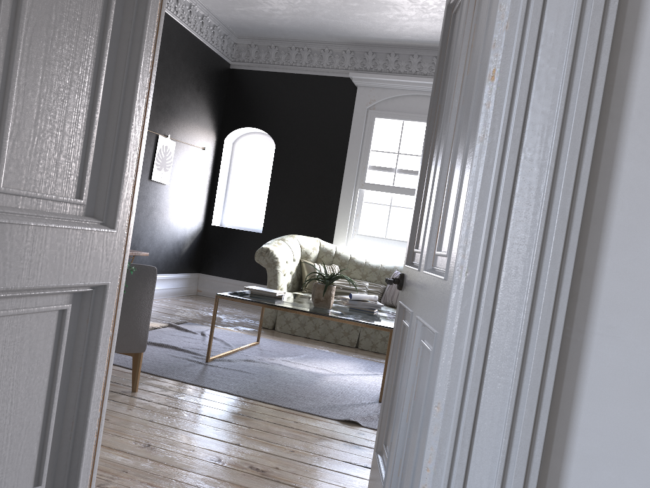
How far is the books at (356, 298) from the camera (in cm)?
501.4
